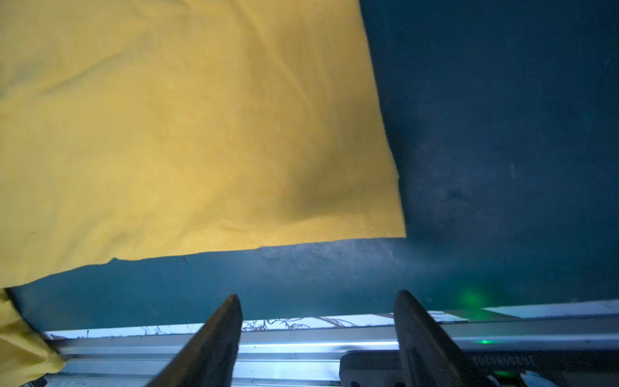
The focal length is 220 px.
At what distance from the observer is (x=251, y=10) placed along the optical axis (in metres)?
0.091

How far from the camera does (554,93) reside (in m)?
0.083

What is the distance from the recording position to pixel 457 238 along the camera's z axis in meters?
0.114

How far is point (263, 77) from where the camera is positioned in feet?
0.330

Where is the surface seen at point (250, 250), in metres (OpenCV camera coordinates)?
(-0.037, 0.034, 0.145)

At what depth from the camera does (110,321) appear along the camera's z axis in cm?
21.2

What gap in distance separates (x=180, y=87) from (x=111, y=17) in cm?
4.2

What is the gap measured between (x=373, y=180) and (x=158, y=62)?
11.8 centimetres

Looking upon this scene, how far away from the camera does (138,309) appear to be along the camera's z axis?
0.641ft

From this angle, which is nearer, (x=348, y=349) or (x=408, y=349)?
(x=408, y=349)

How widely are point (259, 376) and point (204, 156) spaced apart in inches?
7.09

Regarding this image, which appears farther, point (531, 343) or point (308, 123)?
point (531, 343)

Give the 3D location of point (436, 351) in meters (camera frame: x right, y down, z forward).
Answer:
(0.037, 0.043, 0.066)

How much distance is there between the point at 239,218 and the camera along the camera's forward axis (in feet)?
0.443

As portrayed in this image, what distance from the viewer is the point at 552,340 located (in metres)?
0.126

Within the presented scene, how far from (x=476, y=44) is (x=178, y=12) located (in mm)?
125

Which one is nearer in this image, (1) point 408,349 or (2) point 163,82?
(1) point 408,349

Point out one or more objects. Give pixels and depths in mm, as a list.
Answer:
- metal rail (304,342): 168 mm
